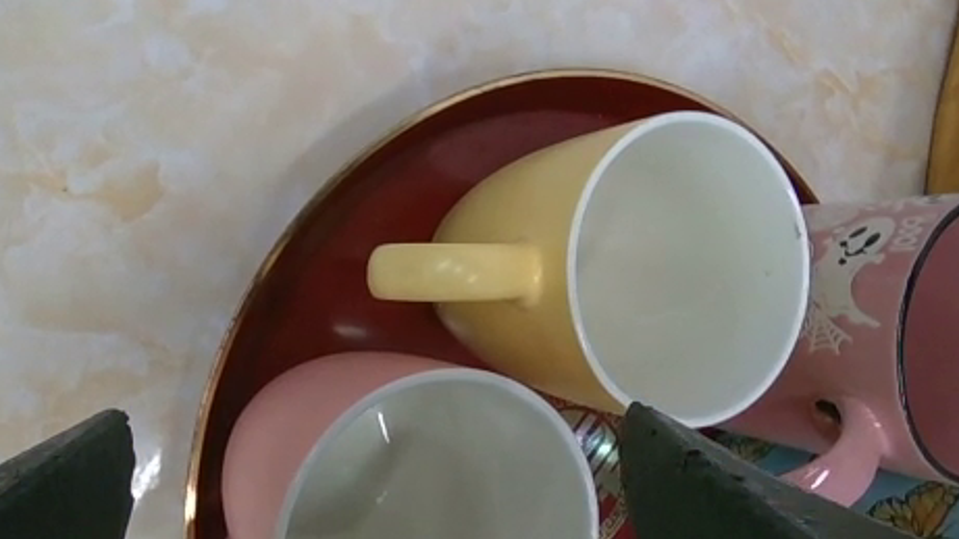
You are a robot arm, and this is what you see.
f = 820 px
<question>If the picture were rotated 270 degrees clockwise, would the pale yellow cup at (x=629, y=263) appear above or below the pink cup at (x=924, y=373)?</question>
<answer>Below.</answer>
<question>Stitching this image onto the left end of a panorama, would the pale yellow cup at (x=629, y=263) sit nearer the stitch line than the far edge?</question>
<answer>Yes.</answer>
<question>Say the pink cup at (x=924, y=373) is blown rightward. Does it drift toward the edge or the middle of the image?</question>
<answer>The edge.</answer>
